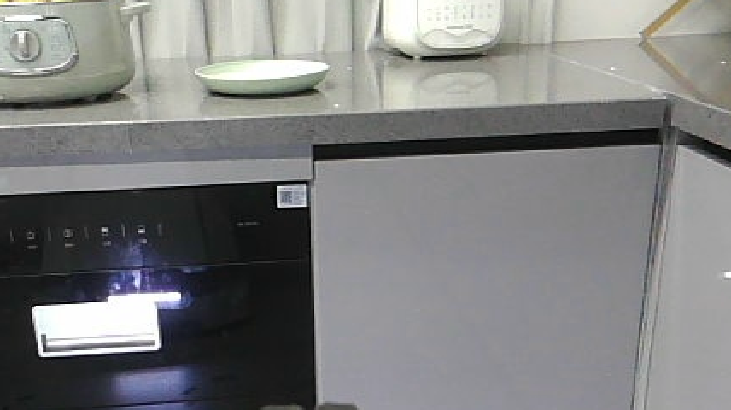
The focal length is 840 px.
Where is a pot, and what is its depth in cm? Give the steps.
Position in the image: (21, 52)
Edges: (37, 1), (40, 102)
Size in pixels = √((40 − 37)² + (102 − 1)²) = 101 px
Real size ≈ 13.3 cm
Depth = focal length × real size / size in pixels = 840 × 13.3 / 101 = 110.6 cm
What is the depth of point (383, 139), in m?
1.067
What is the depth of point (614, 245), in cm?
115.3
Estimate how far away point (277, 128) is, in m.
1.044
